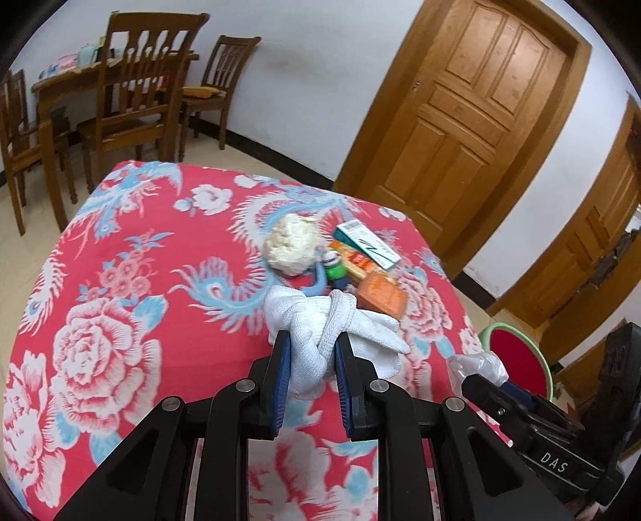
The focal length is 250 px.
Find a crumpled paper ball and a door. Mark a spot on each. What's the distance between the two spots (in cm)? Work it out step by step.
Crumpled paper ball: pixel (290, 244), depth ≈ 23.9 cm
Door: pixel (476, 104), depth ≈ 96.3 cm
Gap in the image plane ≈ 138.2 cm
Depth gap = 96.3 − 23.9 = 72.4 cm
Straight-line distance = √(gap in the image plane² + depth gap²) = √(138.2² + 72.4²) = 156.0 cm
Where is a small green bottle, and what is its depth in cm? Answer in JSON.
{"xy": [334, 268], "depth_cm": 25.8}
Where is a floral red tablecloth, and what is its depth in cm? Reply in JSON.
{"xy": [132, 256], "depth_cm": 20.1}
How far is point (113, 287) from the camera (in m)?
0.173
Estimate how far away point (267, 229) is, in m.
0.302
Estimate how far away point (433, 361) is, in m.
0.250
